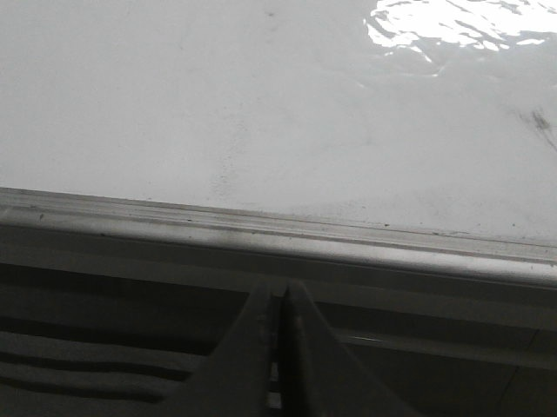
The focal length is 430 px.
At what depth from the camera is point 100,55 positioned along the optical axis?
230 millimetres

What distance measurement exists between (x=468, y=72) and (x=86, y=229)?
197 mm

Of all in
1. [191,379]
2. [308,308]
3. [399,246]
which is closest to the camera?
[191,379]

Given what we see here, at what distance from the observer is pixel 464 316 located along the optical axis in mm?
190

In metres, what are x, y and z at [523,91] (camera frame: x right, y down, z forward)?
(0.112, -0.046, 0.198)

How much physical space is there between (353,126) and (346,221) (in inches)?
1.80

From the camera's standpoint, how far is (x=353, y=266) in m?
0.194

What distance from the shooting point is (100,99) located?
225mm

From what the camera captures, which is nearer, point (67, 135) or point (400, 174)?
point (400, 174)

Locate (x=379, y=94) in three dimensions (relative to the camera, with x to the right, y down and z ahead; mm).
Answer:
(48, -47, 206)

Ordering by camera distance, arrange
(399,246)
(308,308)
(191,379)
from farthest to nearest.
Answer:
(399,246), (308,308), (191,379)

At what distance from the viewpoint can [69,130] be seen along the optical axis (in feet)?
0.737

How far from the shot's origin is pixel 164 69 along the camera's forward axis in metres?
0.224

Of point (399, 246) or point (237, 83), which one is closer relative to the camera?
point (399, 246)

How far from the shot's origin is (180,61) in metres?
0.223

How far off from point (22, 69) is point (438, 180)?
0.224 m

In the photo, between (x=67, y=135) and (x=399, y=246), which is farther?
(x=67, y=135)

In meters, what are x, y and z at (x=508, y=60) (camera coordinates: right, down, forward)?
(0.107, -0.061, 0.201)

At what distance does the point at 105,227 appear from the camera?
0.687 feet

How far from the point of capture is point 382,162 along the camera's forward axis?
0.201 meters

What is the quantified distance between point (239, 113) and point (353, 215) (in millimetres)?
76

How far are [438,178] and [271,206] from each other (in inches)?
3.06

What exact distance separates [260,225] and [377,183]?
58mm
